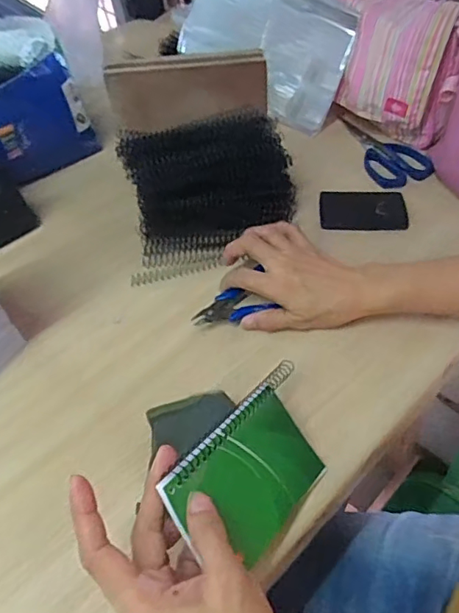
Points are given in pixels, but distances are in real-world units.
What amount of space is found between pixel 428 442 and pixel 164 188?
0.897m

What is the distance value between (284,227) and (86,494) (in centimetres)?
31.6

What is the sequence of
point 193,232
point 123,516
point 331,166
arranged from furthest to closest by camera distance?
point 331,166, point 193,232, point 123,516

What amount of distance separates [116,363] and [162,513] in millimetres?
210

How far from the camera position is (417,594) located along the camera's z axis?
52.5cm

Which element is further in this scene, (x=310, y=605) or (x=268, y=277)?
(x=310, y=605)

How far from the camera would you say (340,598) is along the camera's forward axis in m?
0.560

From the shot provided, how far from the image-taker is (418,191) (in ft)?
2.140

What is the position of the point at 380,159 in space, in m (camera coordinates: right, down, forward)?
(0.208, -0.202, 0.698)

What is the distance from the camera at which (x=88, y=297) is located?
57.0 centimetres

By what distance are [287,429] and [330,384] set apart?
8.6cm

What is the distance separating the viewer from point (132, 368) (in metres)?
0.509

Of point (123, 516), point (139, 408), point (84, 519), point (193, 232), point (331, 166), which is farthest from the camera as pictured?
point (331, 166)

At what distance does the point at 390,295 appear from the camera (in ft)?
1.582

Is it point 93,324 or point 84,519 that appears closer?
point 84,519

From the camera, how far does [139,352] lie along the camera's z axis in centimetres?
51.8

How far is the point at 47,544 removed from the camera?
0.404 meters

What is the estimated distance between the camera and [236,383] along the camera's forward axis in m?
0.493

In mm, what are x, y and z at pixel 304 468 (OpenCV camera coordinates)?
(60, 125, 408)

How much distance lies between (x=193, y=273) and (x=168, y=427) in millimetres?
193

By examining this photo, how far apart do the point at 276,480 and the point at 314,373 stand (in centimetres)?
12.9

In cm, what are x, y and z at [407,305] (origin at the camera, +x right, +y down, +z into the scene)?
(17.0, -0.1, 48.4)
